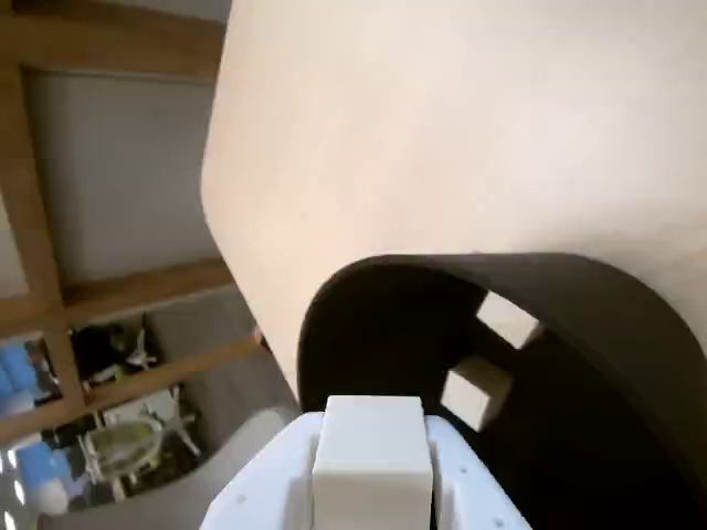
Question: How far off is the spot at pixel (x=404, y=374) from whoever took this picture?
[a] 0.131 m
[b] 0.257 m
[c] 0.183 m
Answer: [b]

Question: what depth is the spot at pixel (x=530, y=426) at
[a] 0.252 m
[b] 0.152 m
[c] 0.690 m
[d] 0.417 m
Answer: [a]

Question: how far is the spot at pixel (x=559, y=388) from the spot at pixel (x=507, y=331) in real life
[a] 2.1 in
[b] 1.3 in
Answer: [b]

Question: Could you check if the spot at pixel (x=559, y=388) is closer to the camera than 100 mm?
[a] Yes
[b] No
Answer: [b]

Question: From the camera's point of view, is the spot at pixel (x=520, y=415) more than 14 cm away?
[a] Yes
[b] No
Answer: [a]

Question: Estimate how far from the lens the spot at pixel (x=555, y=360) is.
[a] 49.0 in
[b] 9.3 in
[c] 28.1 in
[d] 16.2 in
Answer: [b]

